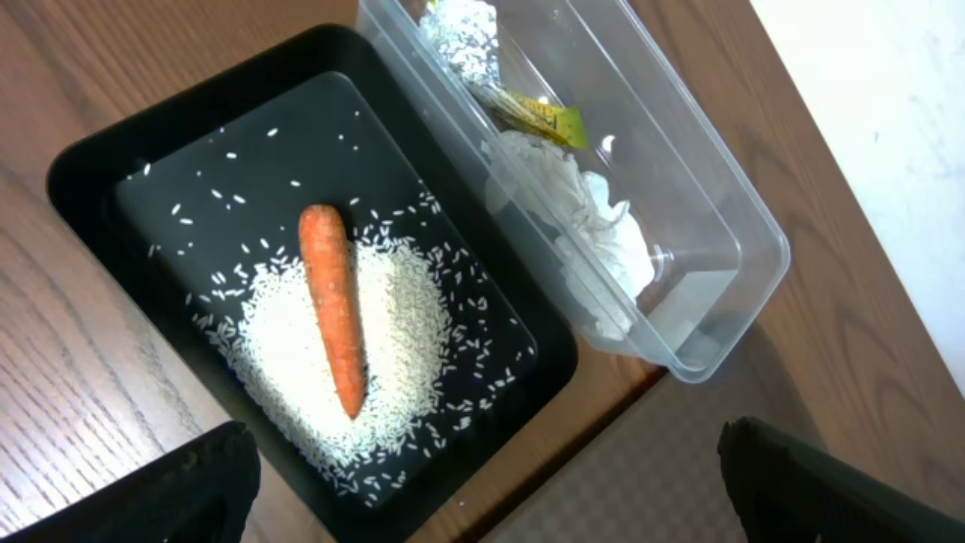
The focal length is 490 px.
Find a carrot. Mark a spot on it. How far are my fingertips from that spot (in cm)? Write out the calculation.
Where the fingertips would meet: at (480, 445), depth ~ 9.5 cm
Carrot: at (323, 242), depth ~ 28.7 cm
Ahead = object depth - fingertip depth = 28.7 - 9.5 = 19.2 cm
Right of the fingertips ~ -9.4 cm
Down from the fingertips ~ -5.2 cm
Total distance = sqrt(ahead**2 + right**2 + down**2) = sqrt(19.2**2 + (-9.4)**2 + (-5.2)**2) = 22.0 cm
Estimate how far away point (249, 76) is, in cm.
27.8
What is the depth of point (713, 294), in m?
0.355
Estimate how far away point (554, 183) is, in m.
0.335
